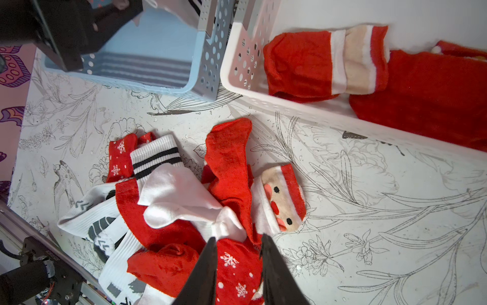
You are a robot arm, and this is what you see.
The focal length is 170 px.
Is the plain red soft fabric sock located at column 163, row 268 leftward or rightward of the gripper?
Left, that's it.

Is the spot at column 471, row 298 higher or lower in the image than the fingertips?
The spot at column 471, row 298 is lower in the image.

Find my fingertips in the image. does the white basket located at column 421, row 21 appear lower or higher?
The white basket located at column 421, row 21 is higher in the image.

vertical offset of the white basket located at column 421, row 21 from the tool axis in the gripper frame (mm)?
Just 122mm up.

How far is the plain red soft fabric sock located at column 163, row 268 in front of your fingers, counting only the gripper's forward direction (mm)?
61mm more.

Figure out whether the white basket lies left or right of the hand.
right

